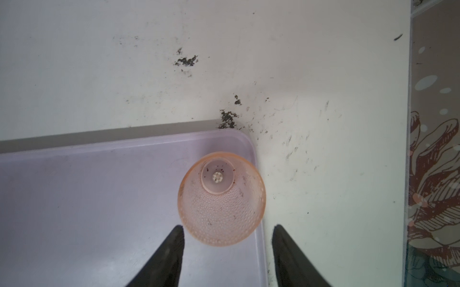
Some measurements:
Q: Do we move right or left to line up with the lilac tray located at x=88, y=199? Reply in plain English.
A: The lilac tray located at x=88, y=199? left.
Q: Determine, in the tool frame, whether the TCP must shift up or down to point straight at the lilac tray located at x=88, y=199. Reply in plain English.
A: In the tool frame, the vertical direction toward the lilac tray located at x=88, y=199 is down.
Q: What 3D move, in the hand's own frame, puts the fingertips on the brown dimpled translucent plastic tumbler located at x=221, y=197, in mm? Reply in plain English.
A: Shift 8 mm left, 64 mm down and 90 mm forward.
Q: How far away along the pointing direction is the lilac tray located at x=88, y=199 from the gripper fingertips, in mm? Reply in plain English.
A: About 82 mm along the axis.
